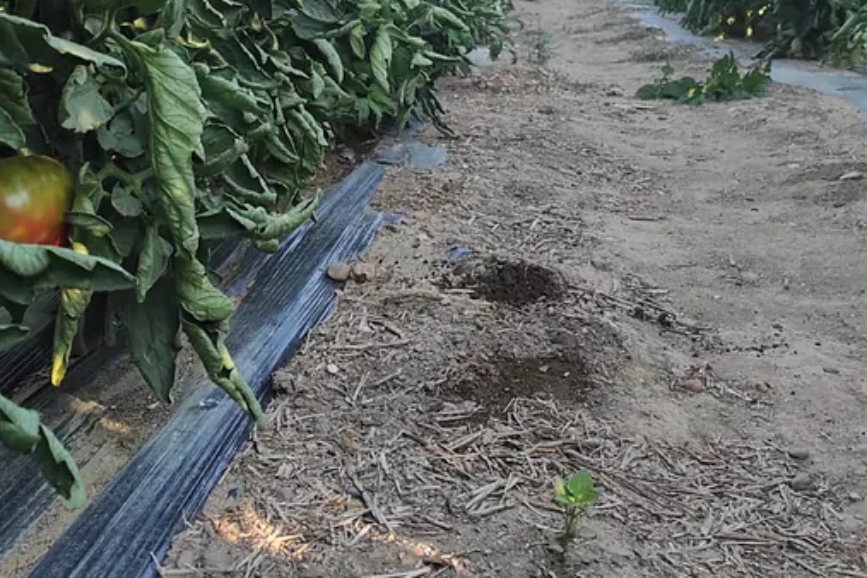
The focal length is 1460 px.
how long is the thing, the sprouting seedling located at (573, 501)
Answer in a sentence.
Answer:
The longest visible dimension of the sprouting seedling located at (573, 501) is 5.5 centimeters.
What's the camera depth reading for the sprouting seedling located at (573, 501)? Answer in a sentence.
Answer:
The photo places the sprouting seedling located at (573, 501) at a depth of 105.9 centimeters.
